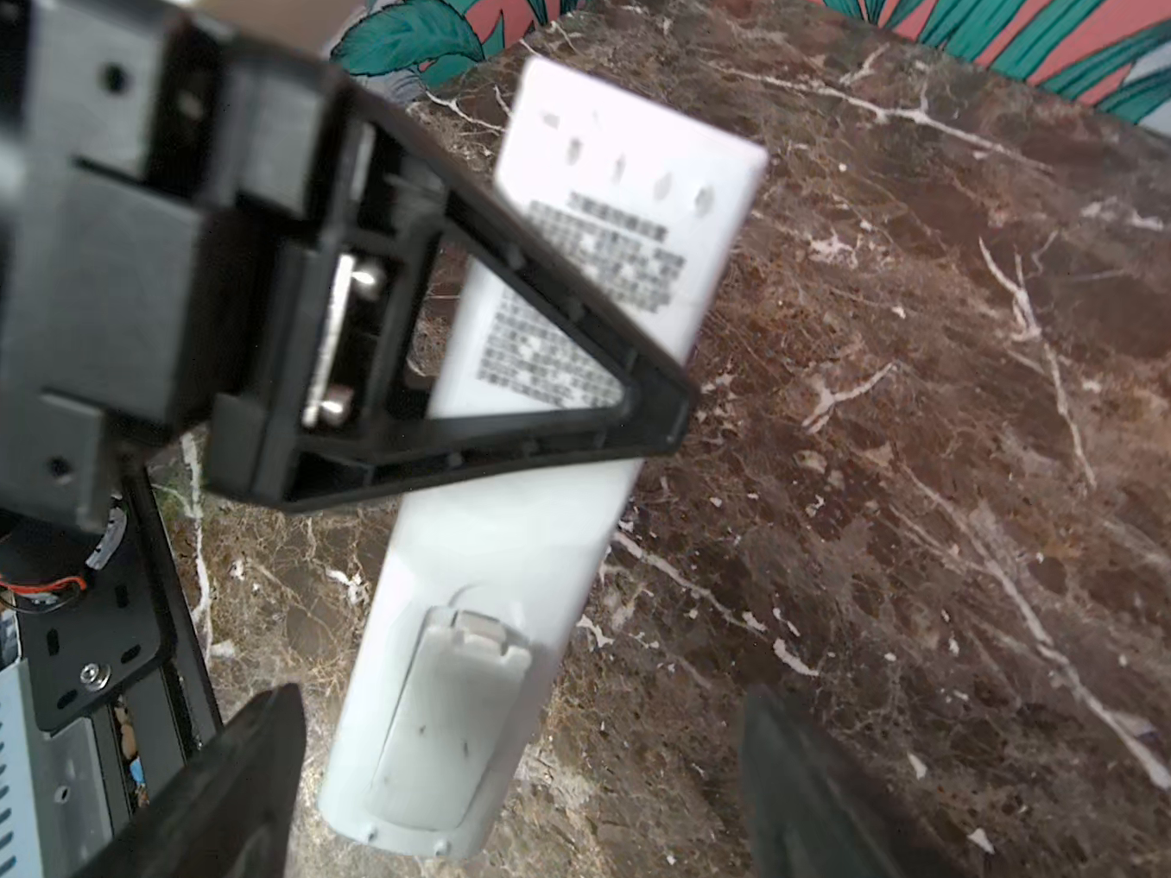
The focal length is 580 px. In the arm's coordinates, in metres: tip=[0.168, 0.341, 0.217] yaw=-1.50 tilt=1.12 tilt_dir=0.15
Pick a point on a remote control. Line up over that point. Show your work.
Remote control: at (502, 563)
Going straight down, the gripper lands at: (584, 809)
Gap right in the picture: about -0.005 m
Gap up in the picture: about 0.033 m
Picture right, in the arm's axes = (cos(yaw), sin(yaw)) = (cos(-1.50), sin(-1.50)) = (0.071, -0.997)
Picture up, in the arm's axes = (-sin(yaw), cos(yaw)) = (0.997, 0.071)
Move = gap right * picture right + gap up * picture up = -0.005 * (0.071, -0.997) + 0.033 * (0.997, 0.071) = (0.033, 0.007) m
Target = tip + move = (0.168, 0.341) + (0.033, 0.007) = (0.201, 0.348) m
Length of the move = sqrt(0.033^2 + 0.007^2) = 0.034 m
Lined up to begin with (within 0.02 m)? 0.034 >= 0.02, so no
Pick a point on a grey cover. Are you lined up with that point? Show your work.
Grey cover: at (456, 707)
Going straight down, the gripper lands at: (584, 809)
Gap right in the picture: about -0.019 m
Gap up in the picture: about 0.010 m
Picture right, in the arm's axes = (cos(yaw), sin(yaw)) = (cos(-1.50), sin(-1.50)) = (0.071, -0.997)
Picture up, in the arm's axes = (-sin(yaw), cos(yaw)) = (0.997, 0.071)
Move = gap right * picture right + gap up * picture up = -0.019 * (0.071, -0.997) + 0.010 * (0.997, 0.071) = (0.009, 0.020) m
Target = tip + move = (0.168, 0.341) + (0.009, 0.020) = (0.177, 0.361) m
Length of the move = sqrt(0.009^2 + 0.020^2) = 0.022 m
Lined up (within 0.02 m)? 0.022 >= 0.02, so no
